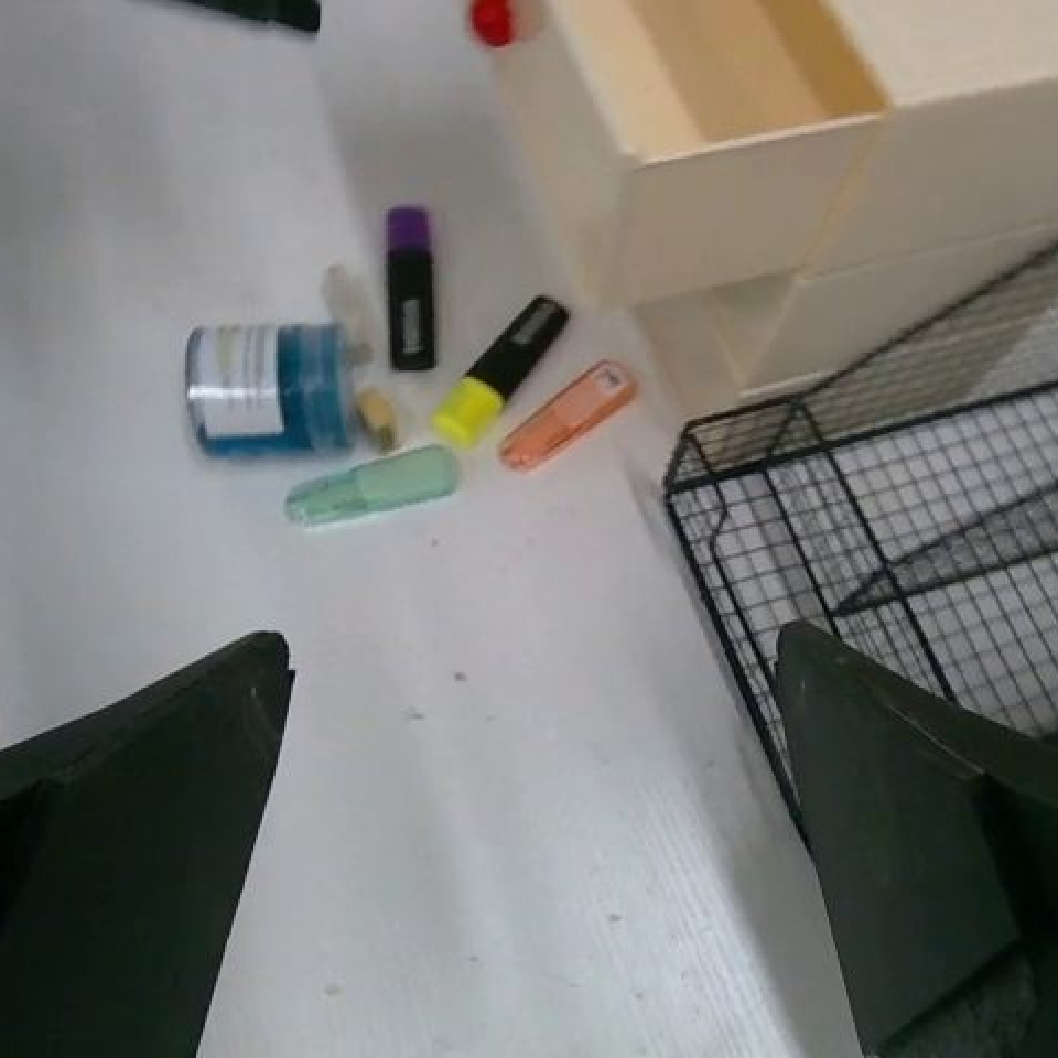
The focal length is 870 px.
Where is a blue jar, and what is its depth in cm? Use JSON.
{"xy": [265, 386], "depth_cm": 40.1}
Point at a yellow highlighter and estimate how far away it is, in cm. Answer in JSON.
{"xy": [497, 375], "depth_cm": 46.8}
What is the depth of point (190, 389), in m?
0.398
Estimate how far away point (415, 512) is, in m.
0.449
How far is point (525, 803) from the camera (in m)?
0.399
